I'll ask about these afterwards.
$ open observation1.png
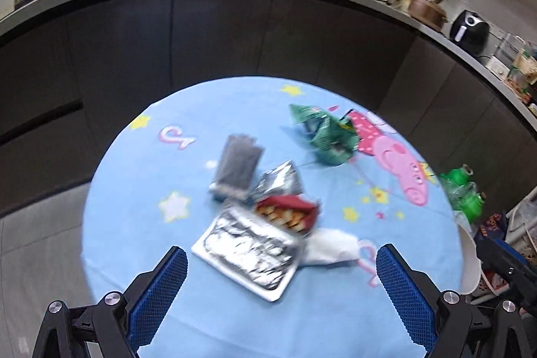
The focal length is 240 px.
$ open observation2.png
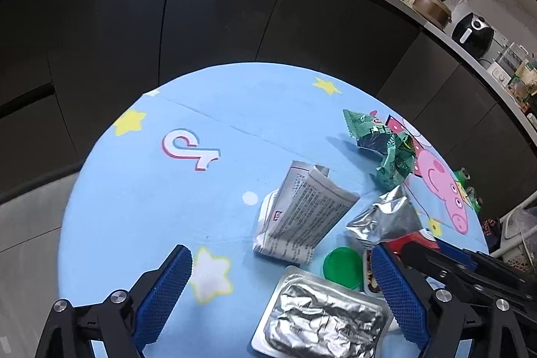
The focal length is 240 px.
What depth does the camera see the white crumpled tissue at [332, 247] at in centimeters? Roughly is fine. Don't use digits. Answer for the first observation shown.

Twenty-four centimetres

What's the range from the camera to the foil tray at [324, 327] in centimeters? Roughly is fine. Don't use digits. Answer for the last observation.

Fourteen centimetres

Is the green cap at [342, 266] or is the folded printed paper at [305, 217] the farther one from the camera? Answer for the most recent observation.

The green cap

